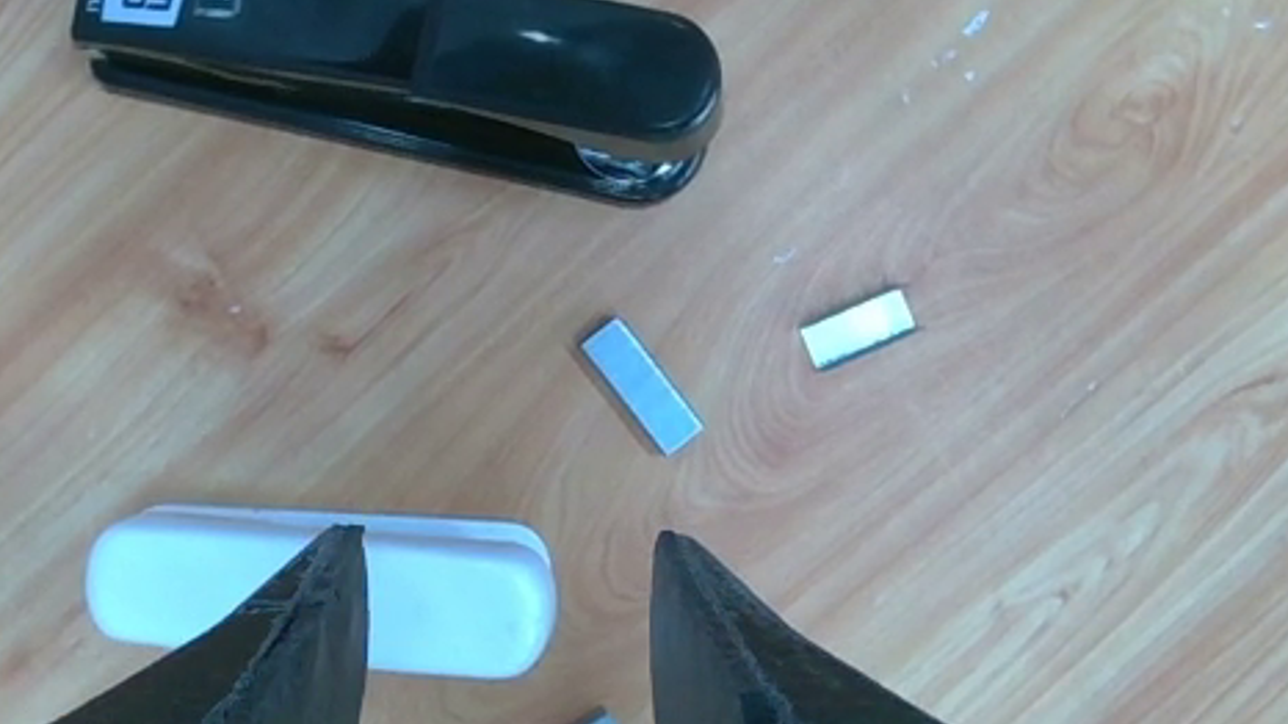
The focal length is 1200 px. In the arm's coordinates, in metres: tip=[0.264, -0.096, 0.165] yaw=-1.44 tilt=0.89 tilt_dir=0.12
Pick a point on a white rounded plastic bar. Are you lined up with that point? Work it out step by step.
White rounded plastic bar: pixel (429, 601)
Spot straight below the gripper: (492, 480)
Offset right in the image ~ -0.013 m
Offset up in the image ~ -0.023 m
Image right, in the arm's axes = (cos(yaw), sin(yaw)) = (cos(-1.44), sin(-1.44)) = (0.130, -0.991)
Image up, in the arm's axes = (-sin(yaw), cos(yaw)) = (0.991, 0.130)
Move = offset right * image right + offset up * image up = -0.013 * (0.130, -0.991) + (-0.023) * (0.991, 0.130) = (-0.024, 0.010) m
Goal = tip + move = (0.264, -0.096) + (-0.024, 0.010) = (0.240, -0.086) m
Distance to move = sqrt((-0.024)**2 + 0.010**2) = 0.026 m
Lined up (within 0.02 m)? 0.026 >= 0.02, so no
